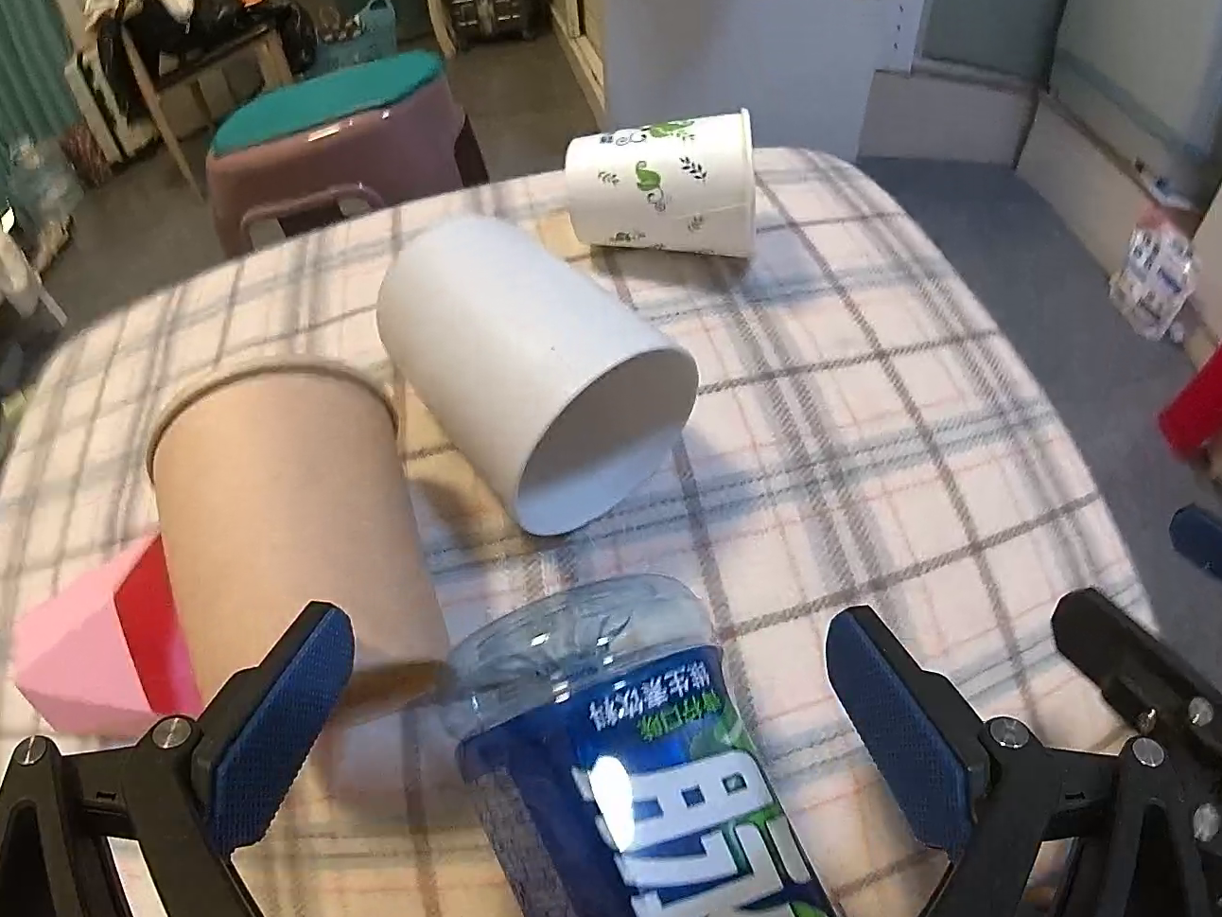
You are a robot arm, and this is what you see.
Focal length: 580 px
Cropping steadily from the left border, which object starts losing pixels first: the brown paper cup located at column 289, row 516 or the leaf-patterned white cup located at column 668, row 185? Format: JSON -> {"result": "the brown paper cup"}
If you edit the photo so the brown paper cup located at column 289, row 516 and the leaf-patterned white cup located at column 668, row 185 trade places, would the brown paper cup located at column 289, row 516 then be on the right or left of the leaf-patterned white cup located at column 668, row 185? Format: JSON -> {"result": "right"}
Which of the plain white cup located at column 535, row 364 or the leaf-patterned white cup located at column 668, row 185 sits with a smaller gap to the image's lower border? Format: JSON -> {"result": "the plain white cup"}
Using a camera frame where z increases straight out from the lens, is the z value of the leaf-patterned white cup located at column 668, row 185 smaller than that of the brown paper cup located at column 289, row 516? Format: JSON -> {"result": "no"}
